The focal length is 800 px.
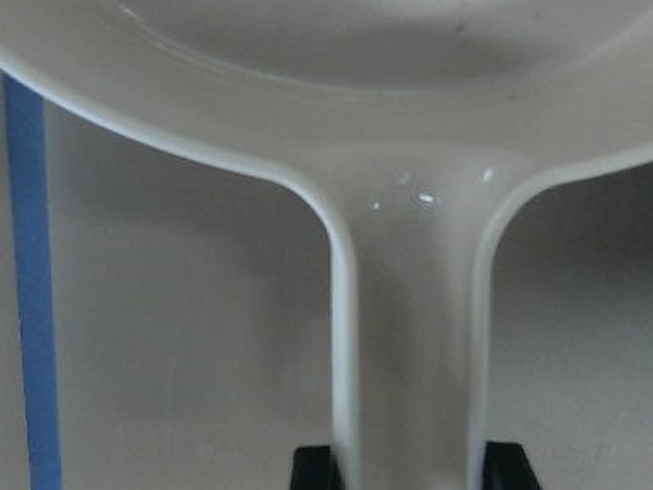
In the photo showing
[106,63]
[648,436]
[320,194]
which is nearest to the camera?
[320,194]

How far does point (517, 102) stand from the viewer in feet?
0.669

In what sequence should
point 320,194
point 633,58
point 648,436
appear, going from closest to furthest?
point 320,194
point 633,58
point 648,436

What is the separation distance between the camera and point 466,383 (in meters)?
0.162

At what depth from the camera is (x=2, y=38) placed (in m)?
0.153

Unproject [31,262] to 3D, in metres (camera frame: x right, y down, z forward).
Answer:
(-0.085, 0.005, 0.232)

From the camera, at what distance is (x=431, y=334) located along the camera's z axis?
16.7cm

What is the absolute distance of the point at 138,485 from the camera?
256 millimetres

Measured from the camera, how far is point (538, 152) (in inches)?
6.29

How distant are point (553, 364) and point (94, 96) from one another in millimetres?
159

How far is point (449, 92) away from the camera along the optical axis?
21.0 cm

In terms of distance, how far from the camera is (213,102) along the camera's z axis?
0.187 metres

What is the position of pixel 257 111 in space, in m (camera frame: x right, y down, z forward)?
(-0.016, -0.031, 0.190)

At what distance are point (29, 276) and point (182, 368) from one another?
0.169 feet

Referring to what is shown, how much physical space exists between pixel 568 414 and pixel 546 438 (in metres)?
0.011

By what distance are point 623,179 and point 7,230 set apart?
175 mm

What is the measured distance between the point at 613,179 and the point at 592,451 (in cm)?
9.1

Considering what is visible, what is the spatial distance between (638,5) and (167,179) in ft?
0.435

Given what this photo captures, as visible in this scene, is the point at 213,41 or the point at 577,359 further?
the point at 577,359

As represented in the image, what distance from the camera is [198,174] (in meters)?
0.224

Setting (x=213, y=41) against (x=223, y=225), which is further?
(x=223, y=225)

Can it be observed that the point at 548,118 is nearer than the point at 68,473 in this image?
Yes

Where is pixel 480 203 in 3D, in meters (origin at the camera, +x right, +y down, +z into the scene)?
(0.031, -0.008, 0.158)
